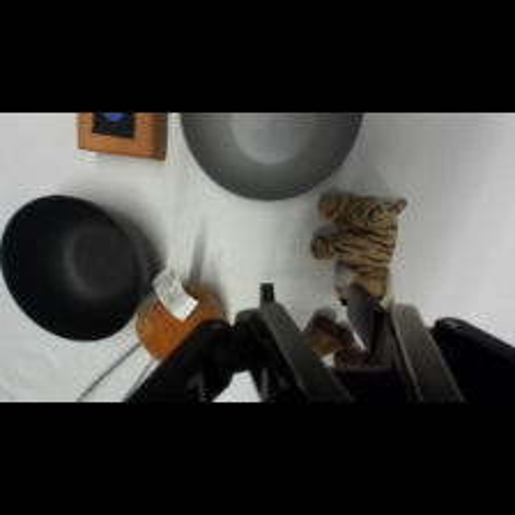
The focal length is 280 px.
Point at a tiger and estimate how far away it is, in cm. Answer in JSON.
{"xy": [366, 242], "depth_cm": 30.2}
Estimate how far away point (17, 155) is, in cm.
36.1
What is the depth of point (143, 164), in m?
0.347
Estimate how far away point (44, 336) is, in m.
0.421
